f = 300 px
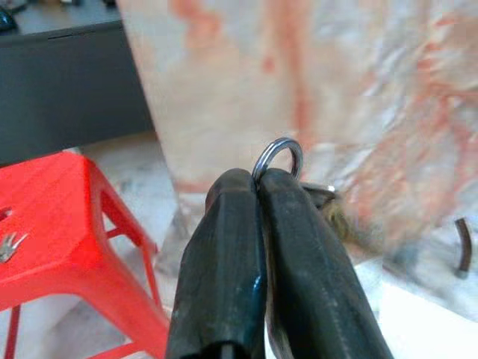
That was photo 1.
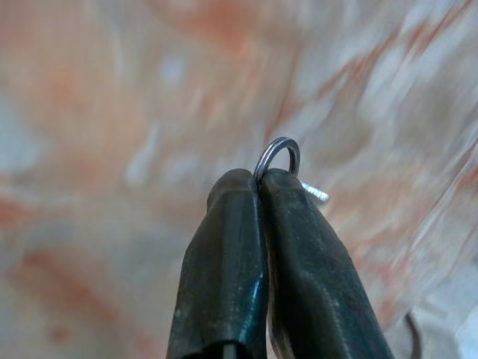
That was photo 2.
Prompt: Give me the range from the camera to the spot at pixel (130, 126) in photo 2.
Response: It's about 4.9 inches away.

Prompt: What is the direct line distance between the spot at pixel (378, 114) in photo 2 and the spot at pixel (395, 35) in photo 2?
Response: Approximately 2.1 inches.

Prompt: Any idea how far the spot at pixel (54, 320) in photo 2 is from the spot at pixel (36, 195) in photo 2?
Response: It comes to 2.9 inches.

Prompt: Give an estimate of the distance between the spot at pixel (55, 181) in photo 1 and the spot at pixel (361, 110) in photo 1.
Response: My estimate is 19.3 inches.

